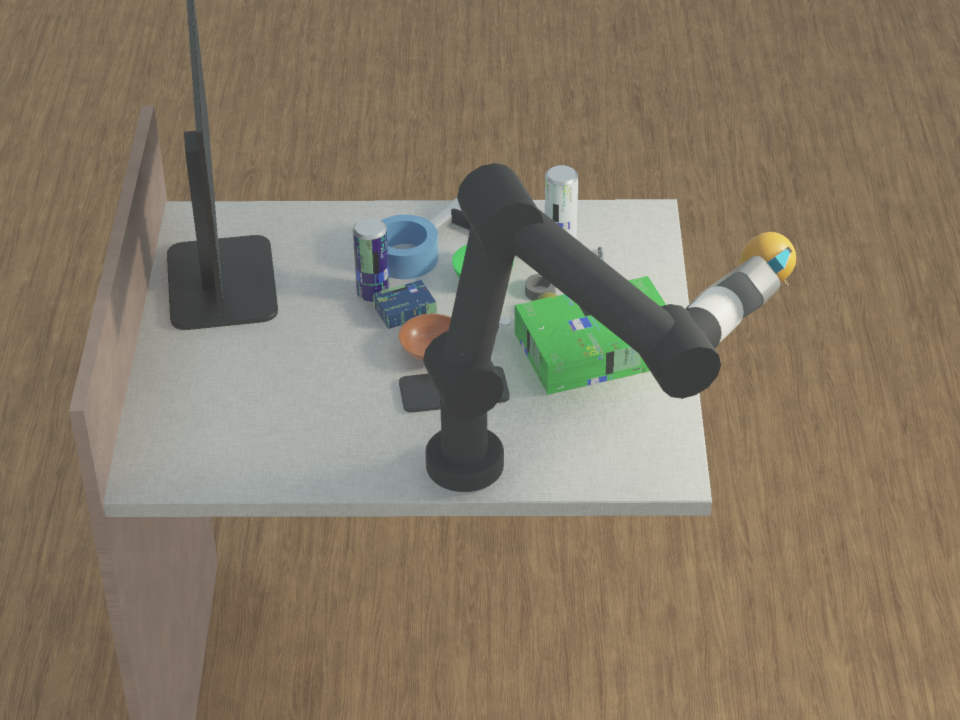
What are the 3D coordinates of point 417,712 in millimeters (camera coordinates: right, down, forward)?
(-116, 654, 3694)

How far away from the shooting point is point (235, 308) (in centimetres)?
314.8

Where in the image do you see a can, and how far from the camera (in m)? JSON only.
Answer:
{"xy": [562, 197], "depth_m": 3.200}

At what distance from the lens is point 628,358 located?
300.7cm

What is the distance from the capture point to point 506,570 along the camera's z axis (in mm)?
3962

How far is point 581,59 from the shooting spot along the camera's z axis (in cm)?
537.0

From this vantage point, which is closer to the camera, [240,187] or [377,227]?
[377,227]

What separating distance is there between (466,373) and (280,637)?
1294 millimetres

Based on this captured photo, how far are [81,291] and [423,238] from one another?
161.5cm

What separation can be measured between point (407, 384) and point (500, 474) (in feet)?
0.783

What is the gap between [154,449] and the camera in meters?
2.920

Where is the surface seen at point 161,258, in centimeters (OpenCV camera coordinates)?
(-52.2, -16.6, 326.2)

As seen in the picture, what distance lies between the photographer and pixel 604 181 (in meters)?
4.949

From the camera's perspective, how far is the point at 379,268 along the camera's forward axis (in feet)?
10.253

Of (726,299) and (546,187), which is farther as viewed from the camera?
(546,187)

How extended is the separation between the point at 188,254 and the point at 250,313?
0.625 feet

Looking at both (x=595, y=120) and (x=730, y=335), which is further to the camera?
(x=595, y=120)

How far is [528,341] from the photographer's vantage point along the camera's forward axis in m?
3.040
